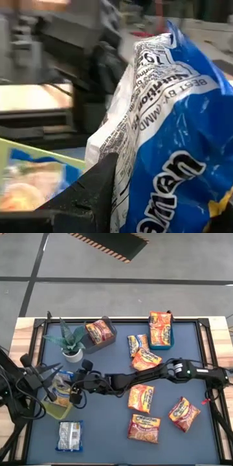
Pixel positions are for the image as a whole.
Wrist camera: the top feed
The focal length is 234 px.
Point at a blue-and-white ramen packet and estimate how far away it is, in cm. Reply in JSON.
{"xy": [190, 141], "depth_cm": 6.1}
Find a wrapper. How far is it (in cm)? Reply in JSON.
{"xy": [140, 212], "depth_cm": 6.9}
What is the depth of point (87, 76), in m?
0.265
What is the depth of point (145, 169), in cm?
6.6
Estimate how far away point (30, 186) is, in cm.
18.6
